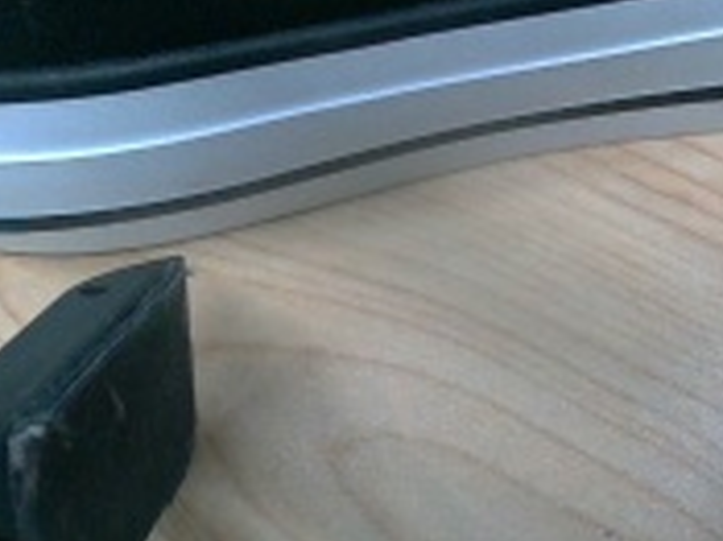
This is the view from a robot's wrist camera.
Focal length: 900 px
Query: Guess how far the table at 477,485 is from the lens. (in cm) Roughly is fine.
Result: 13
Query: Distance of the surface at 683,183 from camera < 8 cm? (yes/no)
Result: no
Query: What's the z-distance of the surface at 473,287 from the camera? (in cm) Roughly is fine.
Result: 14
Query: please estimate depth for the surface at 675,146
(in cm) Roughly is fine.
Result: 14
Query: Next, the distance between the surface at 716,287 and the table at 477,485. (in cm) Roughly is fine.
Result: 5
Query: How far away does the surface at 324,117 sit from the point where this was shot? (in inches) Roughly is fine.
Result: 5
